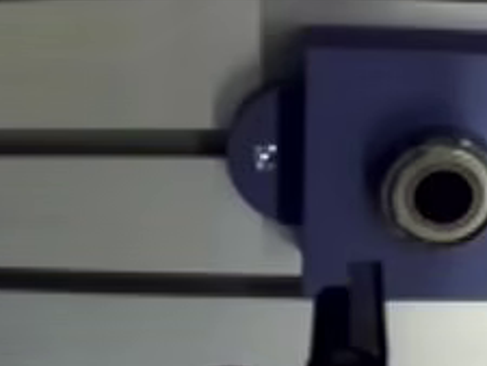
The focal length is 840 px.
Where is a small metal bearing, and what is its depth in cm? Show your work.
Location: (444, 180)
Endpoints: (441, 139), (441, 243)
Span in the image = 243 - 139 = 104 px
True span: about 2.8 cm
Depth = focal length * true span / span in the image = 840 * 2.8 / 104 = 22.6 cm
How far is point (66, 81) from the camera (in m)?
0.236
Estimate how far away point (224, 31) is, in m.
0.233
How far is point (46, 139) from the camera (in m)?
0.250
